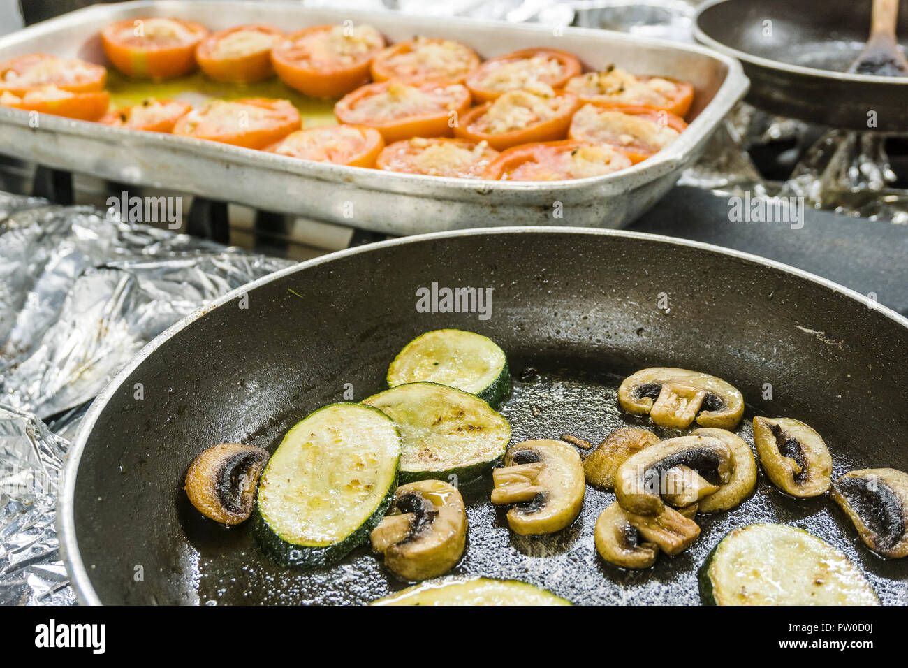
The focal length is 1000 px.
When you look at this picture and think about how far things are from the camera, which would you say is nearer, the sliced zucchini near 473,593 or the tomato half with cheese near 556,161?
sliced zucchini
How do the spot at pixel 353,339 and the mushroom stem near 666,529 compare, which is closer to the camera?
mushroom stem near 666,529
How long would a straight line from the sliced zucchini near 473,593 to the tomato half with cheese near 556,161 be (centimeters)?
21.5
If I'm looking through this camera, how far away is the sliced mushroom near 681,398 (centimeters)?
32.5
Tell me the distance from the camera to the spot at pixel 281,400. (in centimeters)
33.5
Which is farther out, the spot at pixel 271,52 or the spot at pixel 269,227?
spot at pixel 271,52
